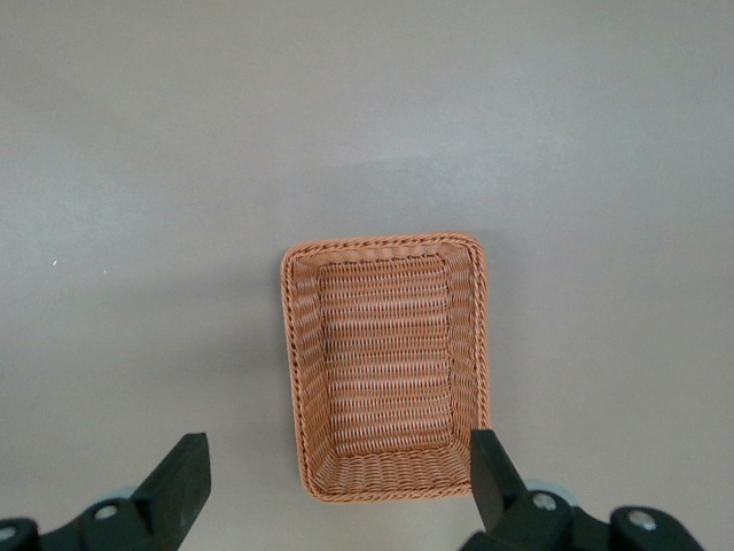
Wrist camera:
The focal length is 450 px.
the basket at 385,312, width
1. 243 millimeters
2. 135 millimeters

1

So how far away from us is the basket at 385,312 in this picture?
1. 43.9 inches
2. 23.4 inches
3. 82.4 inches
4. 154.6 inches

2

